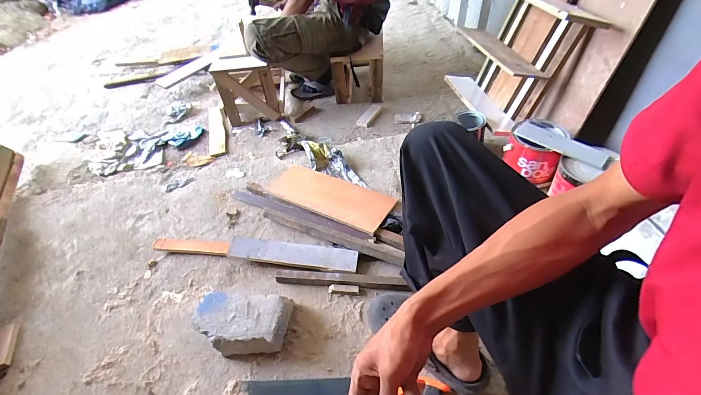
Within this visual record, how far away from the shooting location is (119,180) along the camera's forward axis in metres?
1.228

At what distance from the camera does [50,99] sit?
5.645 feet

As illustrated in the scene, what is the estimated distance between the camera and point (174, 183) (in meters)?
1.168

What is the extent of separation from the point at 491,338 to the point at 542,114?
2.973 ft

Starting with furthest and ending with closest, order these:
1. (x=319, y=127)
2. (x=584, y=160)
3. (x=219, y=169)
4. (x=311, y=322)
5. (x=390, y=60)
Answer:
(x=390, y=60) > (x=319, y=127) > (x=219, y=169) > (x=584, y=160) > (x=311, y=322)

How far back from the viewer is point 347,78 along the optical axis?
55.90 inches

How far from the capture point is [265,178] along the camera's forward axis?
1118 mm

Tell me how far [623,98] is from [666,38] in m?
0.160

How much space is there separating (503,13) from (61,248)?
2.079m

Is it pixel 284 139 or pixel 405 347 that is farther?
pixel 284 139

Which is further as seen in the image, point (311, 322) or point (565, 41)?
point (565, 41)

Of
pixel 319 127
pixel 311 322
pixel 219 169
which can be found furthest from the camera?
pixel 319 127

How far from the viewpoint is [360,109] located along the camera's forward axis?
1.461 metres

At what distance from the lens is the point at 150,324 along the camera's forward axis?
2.690 feet

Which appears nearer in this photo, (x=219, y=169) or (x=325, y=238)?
(x=325, y=238)

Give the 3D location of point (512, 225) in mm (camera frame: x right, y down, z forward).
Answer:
(194, 33, 388)

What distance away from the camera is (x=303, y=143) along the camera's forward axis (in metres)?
1.194

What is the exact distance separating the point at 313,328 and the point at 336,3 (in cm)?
115.2

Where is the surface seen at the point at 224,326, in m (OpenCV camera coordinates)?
(-0.280, 0.288, 0.723)

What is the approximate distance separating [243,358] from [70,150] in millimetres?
1325

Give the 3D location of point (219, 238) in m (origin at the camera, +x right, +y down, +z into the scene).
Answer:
(-0.398, 0.124, 0.981)

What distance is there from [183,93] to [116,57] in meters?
0.753

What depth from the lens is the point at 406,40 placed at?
2.113 m
